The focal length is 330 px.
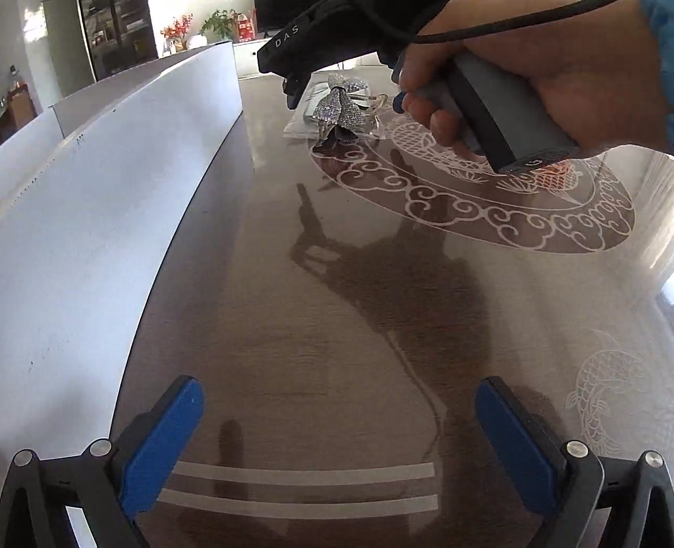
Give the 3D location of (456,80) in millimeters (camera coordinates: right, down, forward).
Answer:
(55, -90, 124)

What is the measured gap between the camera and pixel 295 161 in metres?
0.27

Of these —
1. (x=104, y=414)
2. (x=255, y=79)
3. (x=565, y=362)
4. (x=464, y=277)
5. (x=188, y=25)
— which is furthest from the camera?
(x=188, y=25)

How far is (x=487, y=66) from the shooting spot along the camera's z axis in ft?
0.36

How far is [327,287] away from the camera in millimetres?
168

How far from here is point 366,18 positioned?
129 millimetres

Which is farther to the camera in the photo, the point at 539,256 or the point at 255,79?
the point at 255,79

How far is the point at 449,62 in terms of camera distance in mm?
124

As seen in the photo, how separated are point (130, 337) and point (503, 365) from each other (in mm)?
185

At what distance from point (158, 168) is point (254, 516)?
0.19 metres

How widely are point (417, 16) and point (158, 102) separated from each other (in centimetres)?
16.1

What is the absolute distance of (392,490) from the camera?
99 mm

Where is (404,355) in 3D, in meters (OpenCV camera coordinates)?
(0.030, 0.036, 0.139)

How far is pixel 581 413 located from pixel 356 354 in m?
0.12

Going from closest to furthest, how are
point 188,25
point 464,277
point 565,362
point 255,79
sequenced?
1. point 565,362
2. point 464,277
3. point 255,79
4. point 188,25

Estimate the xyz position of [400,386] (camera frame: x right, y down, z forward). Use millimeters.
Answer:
(27, 47, 129)

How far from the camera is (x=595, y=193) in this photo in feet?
0.79

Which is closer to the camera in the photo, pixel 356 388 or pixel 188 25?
pixel 356 388

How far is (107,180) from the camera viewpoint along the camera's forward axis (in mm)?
123

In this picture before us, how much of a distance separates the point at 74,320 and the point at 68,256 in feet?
0.09

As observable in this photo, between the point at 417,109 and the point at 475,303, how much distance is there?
106mm

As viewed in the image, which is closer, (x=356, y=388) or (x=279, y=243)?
(x=356, y=388)

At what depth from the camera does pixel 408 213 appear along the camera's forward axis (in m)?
0.21
